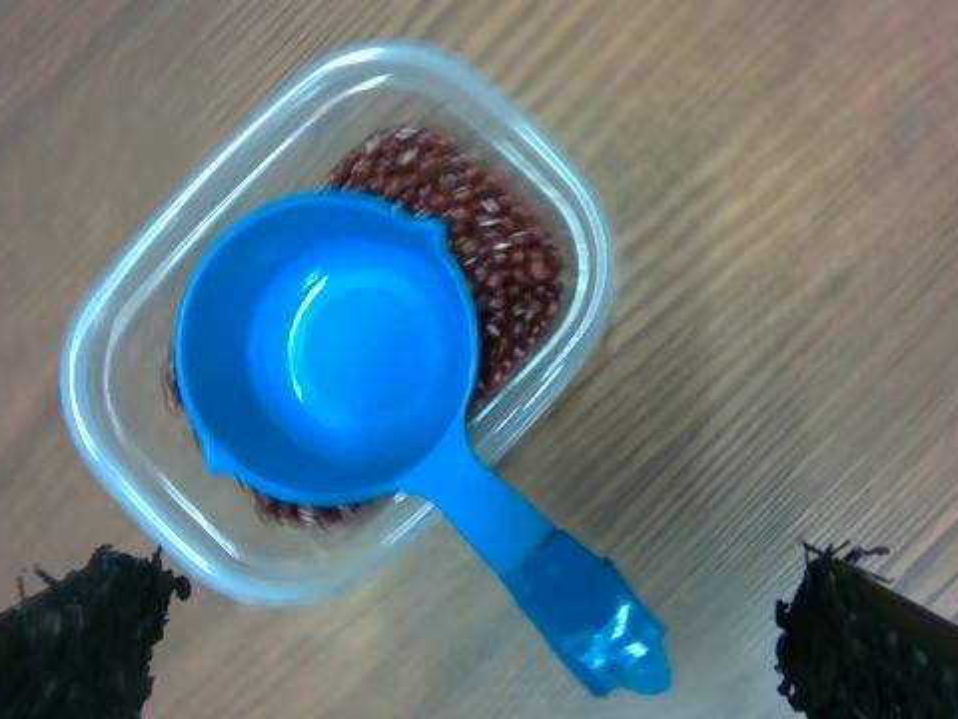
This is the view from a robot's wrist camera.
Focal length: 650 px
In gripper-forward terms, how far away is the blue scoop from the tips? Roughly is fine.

14 centimeters.

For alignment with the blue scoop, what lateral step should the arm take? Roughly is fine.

6 centimeters to the left.

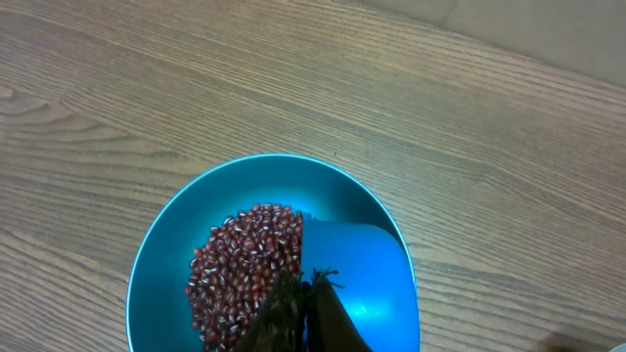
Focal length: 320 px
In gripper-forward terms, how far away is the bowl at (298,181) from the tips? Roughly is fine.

14 centimeters.

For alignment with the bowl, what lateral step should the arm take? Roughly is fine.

1 centimeter to the left.

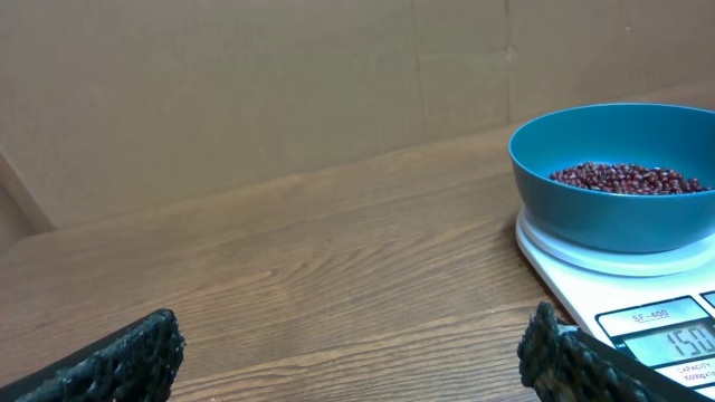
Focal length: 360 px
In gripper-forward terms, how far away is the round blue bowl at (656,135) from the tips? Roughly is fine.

25 centimeters.

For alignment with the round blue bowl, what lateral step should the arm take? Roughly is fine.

27 centimeters to the right.

